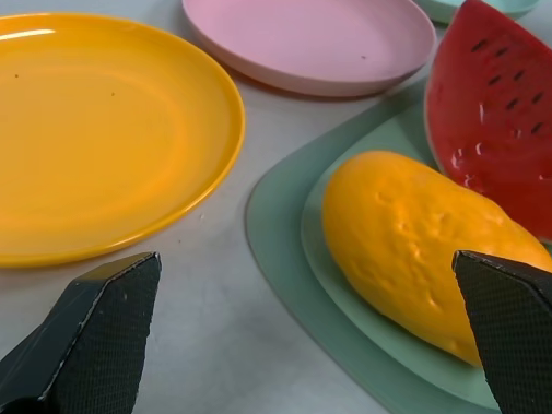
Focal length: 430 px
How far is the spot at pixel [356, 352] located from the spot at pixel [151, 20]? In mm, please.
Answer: 273
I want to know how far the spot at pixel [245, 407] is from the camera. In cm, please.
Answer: 15.0
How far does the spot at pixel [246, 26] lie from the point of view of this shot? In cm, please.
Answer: 32.7
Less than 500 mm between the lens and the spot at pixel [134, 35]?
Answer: Yes
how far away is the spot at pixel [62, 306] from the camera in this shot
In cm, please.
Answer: 6.8
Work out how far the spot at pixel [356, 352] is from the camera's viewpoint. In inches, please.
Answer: 6.5
